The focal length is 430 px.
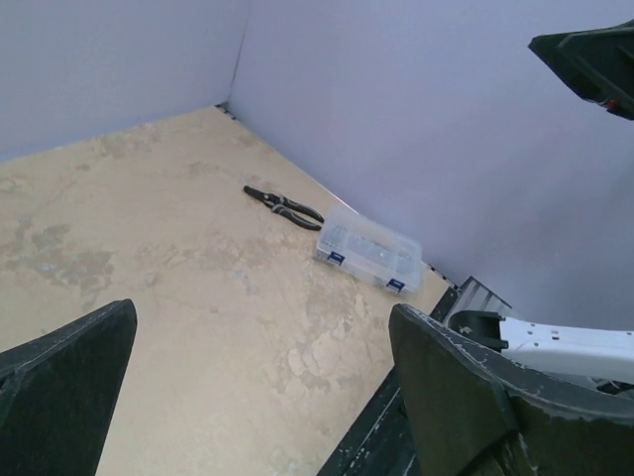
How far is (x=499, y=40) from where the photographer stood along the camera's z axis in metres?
0.724

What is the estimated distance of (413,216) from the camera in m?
0.944

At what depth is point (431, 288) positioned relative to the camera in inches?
34.48

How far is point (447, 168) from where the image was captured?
861 millimetres

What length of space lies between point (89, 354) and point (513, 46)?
793 mm

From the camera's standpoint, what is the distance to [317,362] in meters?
0.648

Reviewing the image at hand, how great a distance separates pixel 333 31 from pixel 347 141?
226 millimetres

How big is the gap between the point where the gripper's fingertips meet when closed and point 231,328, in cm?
50.8

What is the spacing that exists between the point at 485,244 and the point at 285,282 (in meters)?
0.421

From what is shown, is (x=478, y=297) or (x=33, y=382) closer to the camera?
(x=33, y=382)

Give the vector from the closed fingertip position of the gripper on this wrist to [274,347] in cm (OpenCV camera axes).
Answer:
(-4.5, 13.9, 48.9)

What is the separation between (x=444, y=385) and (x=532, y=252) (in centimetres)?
82.5

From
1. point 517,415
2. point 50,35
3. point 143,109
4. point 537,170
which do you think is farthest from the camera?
point 143,109

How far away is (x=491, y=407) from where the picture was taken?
8.0cm

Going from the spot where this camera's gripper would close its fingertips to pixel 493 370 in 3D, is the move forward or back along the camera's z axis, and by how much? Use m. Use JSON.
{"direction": "back", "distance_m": 0.057}

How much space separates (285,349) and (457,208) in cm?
46.5

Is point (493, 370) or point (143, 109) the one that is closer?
point (493, 370)

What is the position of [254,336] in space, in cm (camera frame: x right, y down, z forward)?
(-9.6, 14.8, 63.7)

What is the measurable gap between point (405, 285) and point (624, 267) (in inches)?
14.31

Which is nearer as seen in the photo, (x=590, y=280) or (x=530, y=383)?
(x=530, y=383)

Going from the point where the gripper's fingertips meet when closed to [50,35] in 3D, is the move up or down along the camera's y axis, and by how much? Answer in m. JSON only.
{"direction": "up", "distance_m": 0.343}

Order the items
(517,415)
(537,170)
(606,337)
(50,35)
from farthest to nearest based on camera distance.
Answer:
(537,170), (50,35), (606,337), (517,415)

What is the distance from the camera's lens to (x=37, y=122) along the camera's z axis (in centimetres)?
70.3

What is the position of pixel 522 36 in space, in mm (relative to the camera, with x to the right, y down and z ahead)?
(325, -321, 704)

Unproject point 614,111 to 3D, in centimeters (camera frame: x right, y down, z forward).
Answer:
(26.4, -11.2, 40.0)

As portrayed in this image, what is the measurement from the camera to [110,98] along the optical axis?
31.45 inches

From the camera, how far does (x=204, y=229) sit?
0.749m
